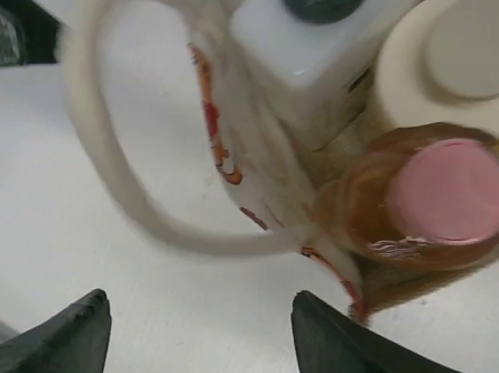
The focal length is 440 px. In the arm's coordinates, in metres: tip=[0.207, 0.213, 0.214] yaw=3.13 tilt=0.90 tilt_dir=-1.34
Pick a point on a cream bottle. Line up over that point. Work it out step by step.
Cream bottle: pixel (473, 55)
Where the gripper would land: (277, 266)
Error right in the picture ≈ 0.094 m
Error up in the picture ≈ 0.090 m
Picture right, in the arm's axes = (cos(yaw), sin(yaw)) = (cos(3.13), sin(3.13)) = (-1.000, 0.012)
Picture up, in the arm's axes = (-sin(yaw), cos(yaw)) = (-0.012, -1.000)
Move = error right * picture right + error up * picture up = 0.094 * (-1.000, 0.012) + 0.090 * (-0.012, -1.000) = (-0.095, -0.089) m
Target = tip + move = (0.207, 0.213) + (-0.095, -0.089) = (0.112, 0.124) m
Length of the move = sqrt((-0.095)^2 + (-0.089)^2) = 0.130 m
Lined up before the move (within 0.02 m)? 0.130 >= 0.02, so no
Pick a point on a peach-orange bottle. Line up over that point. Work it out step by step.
Peach-orange bottle: pixel (445, 201)
Where the gripper would land: (277, 266)
Error right in the picture ≈ 0.074 m
Error up in the picture ≈ 0.031 m
Picture right, in the arm's axes = (cos(yaw), sin(yaw)) = (cos(3.13), sin(3.13)) = (-1.000, 0.012)
Picture up, in the arm's axes = (-sin(yaw), cos(yaw)) = (-0.012, -1.000)
Move = error right * picture right + error up * picture up = 0.074 * (-1.000, 0.012) + 0.031 * (-0.012, -1.000) = (-0.074, -0.030) m
Target = tip + move = (0.207, 0.213) + (-0.074, -0.030) = (0.133, 0.183) m
Length of the move = sqrt((-0.074)^2 + (-0.030)^2) = 0.080 m
Lined up before the move (within 0.02 m)? 0.080 >= 0.02, so no
